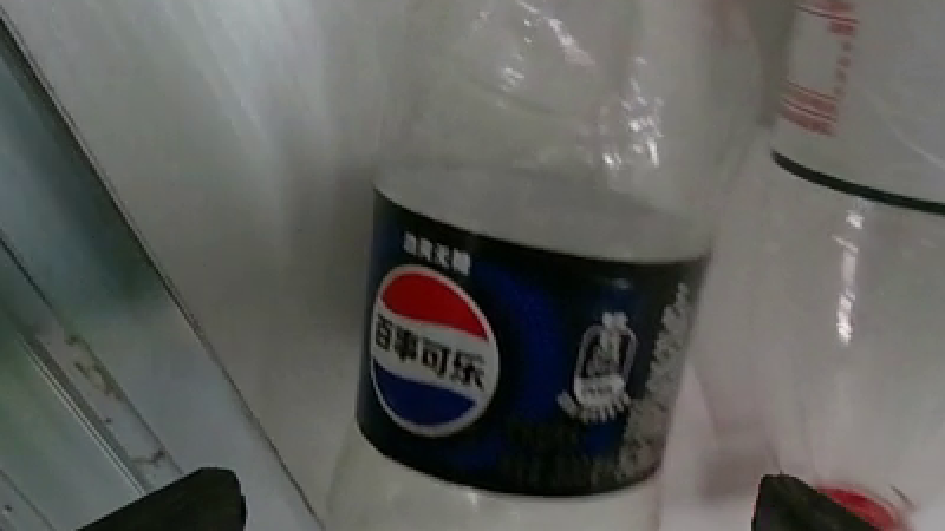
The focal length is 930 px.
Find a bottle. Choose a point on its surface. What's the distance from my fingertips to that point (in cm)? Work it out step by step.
Where the fingertips would meet: pixel (492, 493), depth ≈ 14.9 cm
Bottle: pixel (582, 90), depth ≈ 13.1 cm
Forward = object depth − fingertip depth = 13.1 − 14.9 = -1.8 cm
Right of the fingertips ≈ 1.3 cm
Down from the fingertips ≈ -5.9 cm
Total distance = √(forward² + right² + down²) = √((-1.8)² + 1.3² + (-5.9)²) = 6.3 cm
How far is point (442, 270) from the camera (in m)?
0.14
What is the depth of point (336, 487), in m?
0.17
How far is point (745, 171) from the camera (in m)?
0.20
